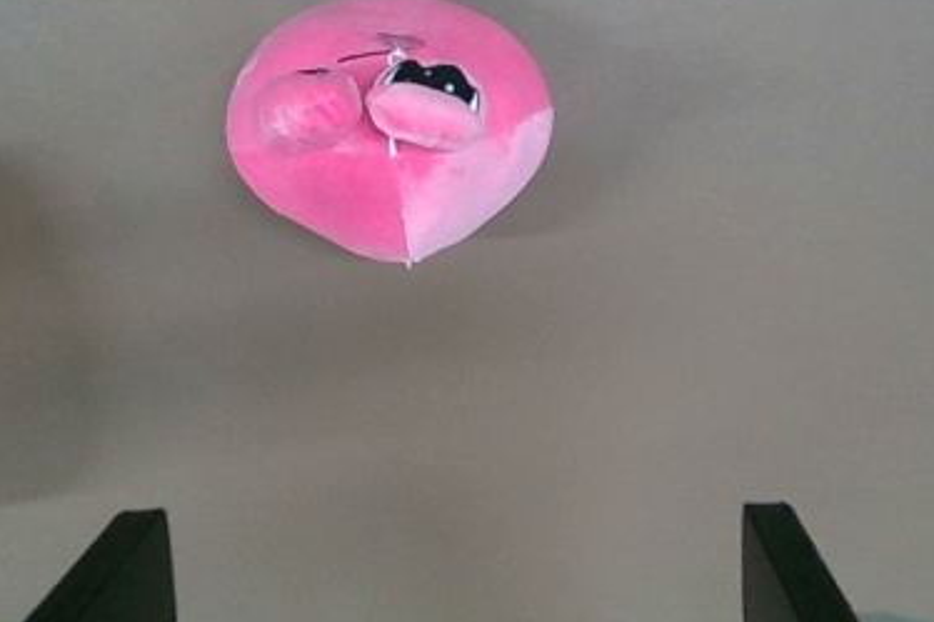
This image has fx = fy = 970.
Lining my fingers up with the toy at [393, 126] takes a sideways move of 4.9 centimetres to the left.
Seen from the camera, the toy at [393, 126] lies at a depth of 46.6 centimetres.
